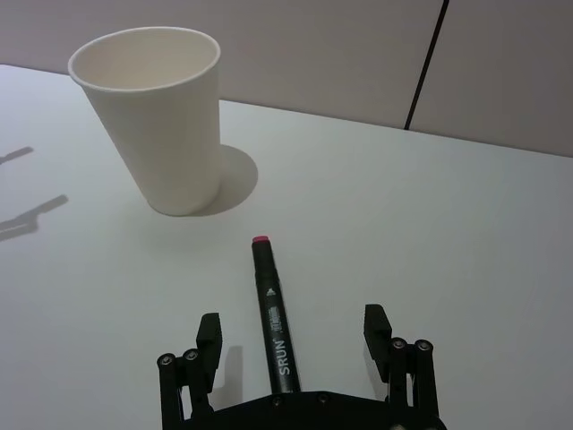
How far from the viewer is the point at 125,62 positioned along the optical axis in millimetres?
240

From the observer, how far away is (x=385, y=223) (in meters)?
0.272

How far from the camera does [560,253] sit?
254 millimetres

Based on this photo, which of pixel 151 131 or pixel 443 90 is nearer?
pixel 151 131

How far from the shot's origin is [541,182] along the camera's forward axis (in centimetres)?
30.5

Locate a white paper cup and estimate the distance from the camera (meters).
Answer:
(159, 119), 0.200 meters

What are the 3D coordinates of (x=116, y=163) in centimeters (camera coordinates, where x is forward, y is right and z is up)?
(31.6, -15.1, 4.7)

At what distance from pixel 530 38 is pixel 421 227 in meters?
0.166

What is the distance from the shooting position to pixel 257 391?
19.5 cm

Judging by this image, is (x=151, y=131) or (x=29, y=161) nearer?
(x=151, y=131)

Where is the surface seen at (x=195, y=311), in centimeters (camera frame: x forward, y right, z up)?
(22.5, -5.7, -6.1)

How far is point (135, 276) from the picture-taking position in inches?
9.48

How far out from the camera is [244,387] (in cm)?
19.6

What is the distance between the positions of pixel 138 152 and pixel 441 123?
10.77 inches

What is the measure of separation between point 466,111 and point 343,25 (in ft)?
0.450

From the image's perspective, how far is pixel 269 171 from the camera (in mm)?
311

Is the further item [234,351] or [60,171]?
[60,171]

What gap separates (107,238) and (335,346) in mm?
180
